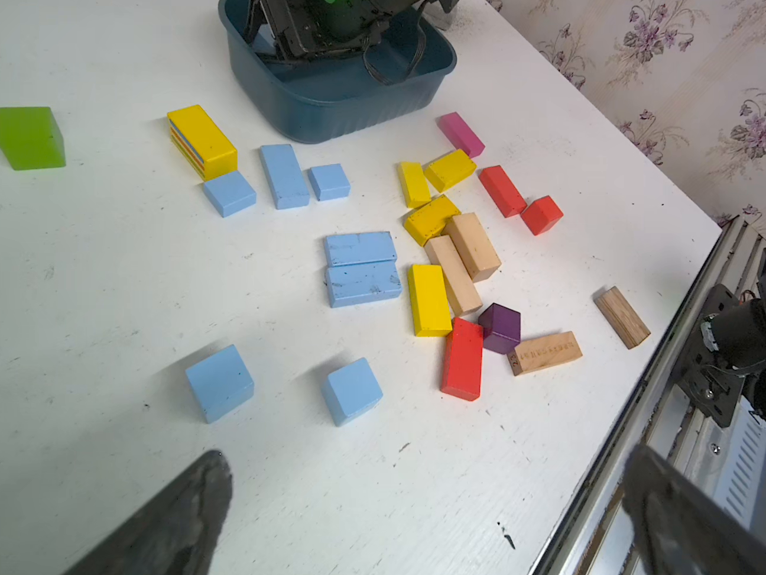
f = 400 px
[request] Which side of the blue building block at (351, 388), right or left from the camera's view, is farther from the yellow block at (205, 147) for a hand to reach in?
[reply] right
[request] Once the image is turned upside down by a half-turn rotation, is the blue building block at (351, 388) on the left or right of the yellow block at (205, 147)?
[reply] left
